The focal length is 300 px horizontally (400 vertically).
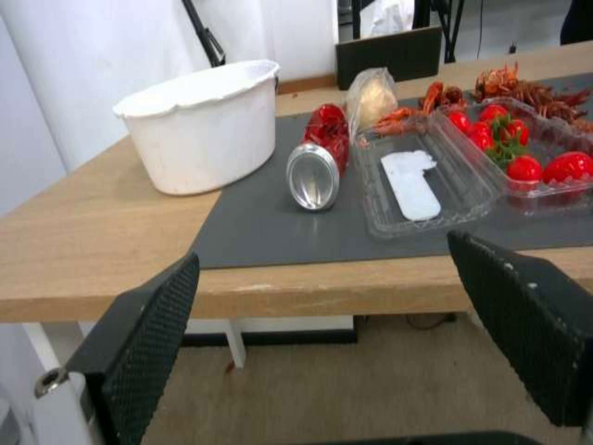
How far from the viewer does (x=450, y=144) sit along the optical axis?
33.9 centimetres

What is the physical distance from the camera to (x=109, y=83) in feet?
2.99

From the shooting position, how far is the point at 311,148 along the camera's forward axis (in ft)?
0.97

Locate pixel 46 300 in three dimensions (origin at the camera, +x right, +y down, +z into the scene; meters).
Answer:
(-0.242, 0.053, 0.291)

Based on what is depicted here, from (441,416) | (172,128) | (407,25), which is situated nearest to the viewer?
(172,128)

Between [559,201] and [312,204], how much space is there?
0.21 meters

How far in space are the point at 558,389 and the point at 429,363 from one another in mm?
1097

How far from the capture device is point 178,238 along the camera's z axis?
333mm

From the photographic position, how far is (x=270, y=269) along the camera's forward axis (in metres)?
0.27

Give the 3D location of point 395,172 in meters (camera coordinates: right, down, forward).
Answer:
(0.115, -0.048, 0.350)

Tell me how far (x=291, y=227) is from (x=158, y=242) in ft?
0.49

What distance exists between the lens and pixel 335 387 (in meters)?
1.02

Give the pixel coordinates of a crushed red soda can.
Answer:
[322, 161]

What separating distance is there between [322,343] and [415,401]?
14.16 inches

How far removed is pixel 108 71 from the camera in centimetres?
89.9

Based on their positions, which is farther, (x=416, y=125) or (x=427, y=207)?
(x=416, y=125)

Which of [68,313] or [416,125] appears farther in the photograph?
[416,125]

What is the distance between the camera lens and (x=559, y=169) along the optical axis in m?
0.26
